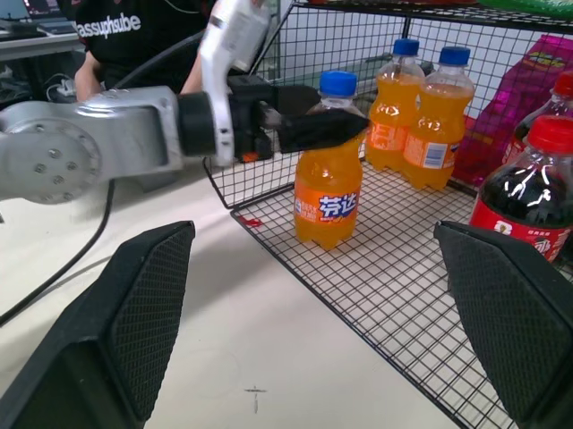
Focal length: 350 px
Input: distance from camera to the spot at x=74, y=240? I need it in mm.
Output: 359 mm.
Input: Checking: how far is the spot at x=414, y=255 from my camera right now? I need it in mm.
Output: 344 mm.
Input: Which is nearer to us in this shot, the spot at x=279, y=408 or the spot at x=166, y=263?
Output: The spot at x=166, y=263.
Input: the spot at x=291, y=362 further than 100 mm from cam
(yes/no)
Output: Yes.
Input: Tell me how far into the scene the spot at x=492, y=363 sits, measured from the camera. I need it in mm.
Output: 75 mm.
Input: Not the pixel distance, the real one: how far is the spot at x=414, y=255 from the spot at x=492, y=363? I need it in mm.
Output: 282 mm.
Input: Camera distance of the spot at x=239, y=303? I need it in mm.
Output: 295 mm.
